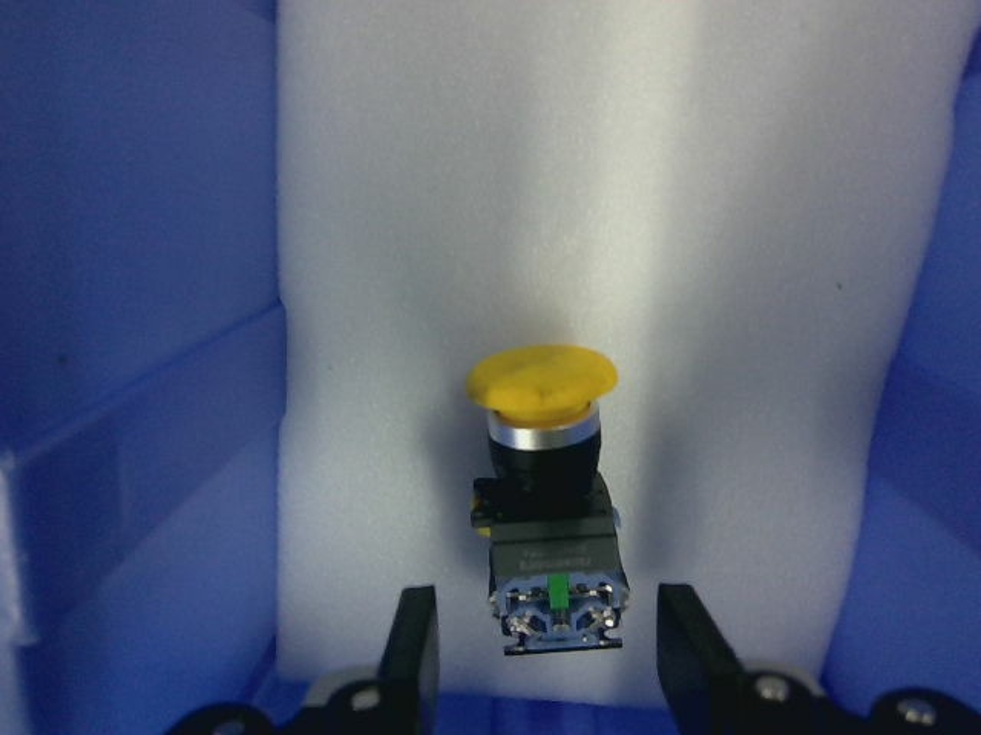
Quick check: fingertips to the yellow-capped button, along the approach axis, how far? 21 millimeters
In the wrist camera's image, what's the vertical gap between the yellow-capped button and the gripper's pointing direction? 51 millimeters up
